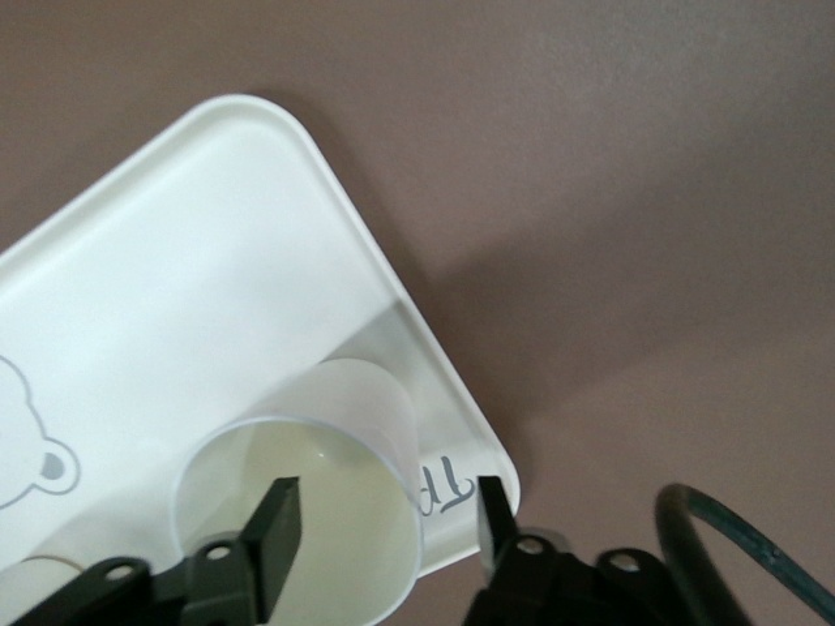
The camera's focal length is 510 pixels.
<question>How do I get my jaws over to the tray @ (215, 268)? Need all three directions.
[A] right: 7.7 centimeters, up: 7.3 centimeters, forward: 6.3 centimeters [B] left: 7.7 centimeters, up: 7.3 centimeters, forward: 6.3 centimeters [C] right: 7.7 centimeters, down: 7.3 centimeters, forward: 6.3 centimeters [D] left: 7.7 centimeters, down: 7.3 centimeters, forward: 6.3 centimeters</question>
<answer>B</answer>
<question>How do I get my jaws over to the cup @ (337, 429)? Need all three directions.
[A] left: 1.3 centimeters, up: 3.0 centimeters, back: 1.8 centimeters [B] left: 1.3 centimeters, down: 3.0 centimeters, back: 1.8 centimeters</question>
<answer>A</answer>
